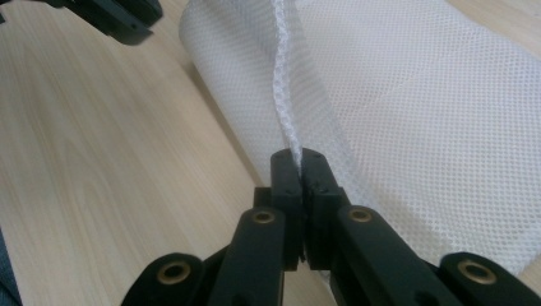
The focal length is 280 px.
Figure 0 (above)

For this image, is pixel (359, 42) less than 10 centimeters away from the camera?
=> no
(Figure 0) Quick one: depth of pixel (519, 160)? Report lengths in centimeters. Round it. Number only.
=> 20
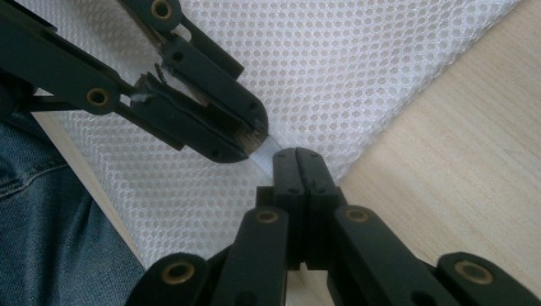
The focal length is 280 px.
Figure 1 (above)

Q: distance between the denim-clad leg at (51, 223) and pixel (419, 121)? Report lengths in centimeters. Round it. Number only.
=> 24
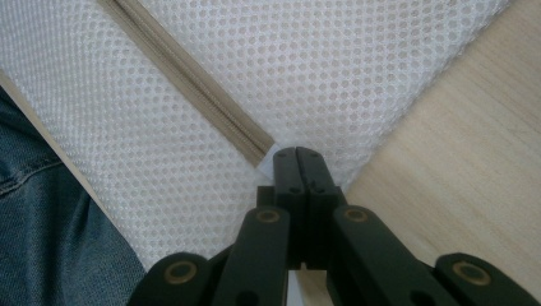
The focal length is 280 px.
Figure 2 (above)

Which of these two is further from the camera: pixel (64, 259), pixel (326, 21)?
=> pixel (64, 259)
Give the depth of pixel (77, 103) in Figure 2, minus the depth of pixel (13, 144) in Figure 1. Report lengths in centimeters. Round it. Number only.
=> -8
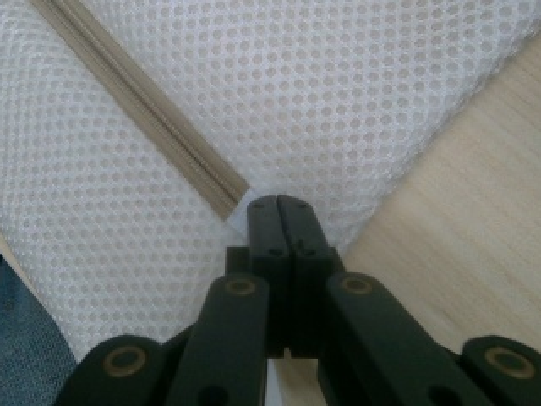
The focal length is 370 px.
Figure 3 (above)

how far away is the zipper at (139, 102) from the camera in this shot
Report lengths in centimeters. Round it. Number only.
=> 12
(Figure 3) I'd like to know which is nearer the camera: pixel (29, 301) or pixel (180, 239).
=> pixel (180, 239)
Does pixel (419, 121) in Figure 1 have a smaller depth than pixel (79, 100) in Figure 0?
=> yes
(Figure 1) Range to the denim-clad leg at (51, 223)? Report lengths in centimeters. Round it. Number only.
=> 19
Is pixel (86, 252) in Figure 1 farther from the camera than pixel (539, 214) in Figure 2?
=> yes
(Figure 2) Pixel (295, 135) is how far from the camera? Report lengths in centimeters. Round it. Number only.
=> 11
